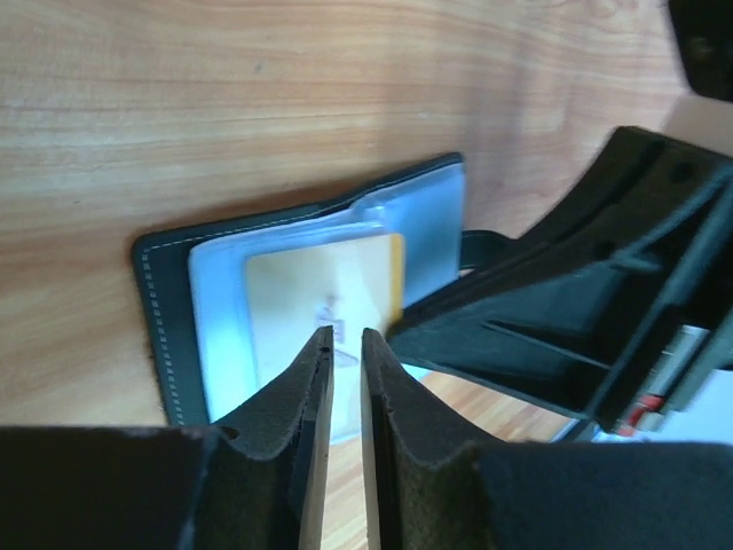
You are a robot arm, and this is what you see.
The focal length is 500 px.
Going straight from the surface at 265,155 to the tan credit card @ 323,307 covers 5.4 cm.
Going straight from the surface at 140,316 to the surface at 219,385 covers 3.5 cm.
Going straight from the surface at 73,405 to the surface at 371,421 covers 9.7 cm.
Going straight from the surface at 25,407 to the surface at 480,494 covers 13.6 cm.
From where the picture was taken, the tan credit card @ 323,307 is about 17.1 cm away.
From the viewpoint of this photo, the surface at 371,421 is 8.3 cm away.
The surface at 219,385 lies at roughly 16.1 cm from the camera.
